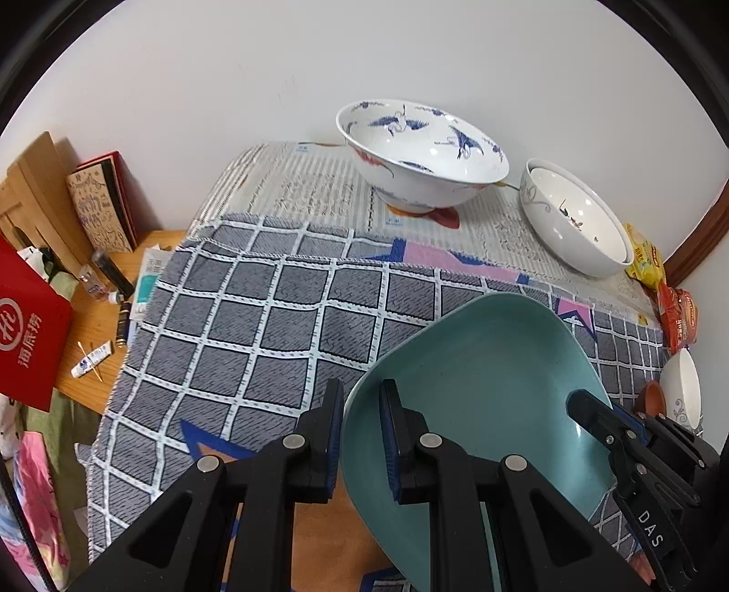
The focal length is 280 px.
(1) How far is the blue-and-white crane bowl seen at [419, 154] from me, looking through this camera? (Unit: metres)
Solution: ~0.302 m
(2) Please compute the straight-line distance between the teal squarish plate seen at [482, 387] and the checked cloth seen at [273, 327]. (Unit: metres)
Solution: ~0.140 m
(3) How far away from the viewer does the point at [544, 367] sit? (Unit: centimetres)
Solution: ~13.6 cm
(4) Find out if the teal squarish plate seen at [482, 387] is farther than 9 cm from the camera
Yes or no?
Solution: yes
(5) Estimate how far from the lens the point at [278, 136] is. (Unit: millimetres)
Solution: ~324 mm
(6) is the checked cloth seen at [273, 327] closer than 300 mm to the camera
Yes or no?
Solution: yes
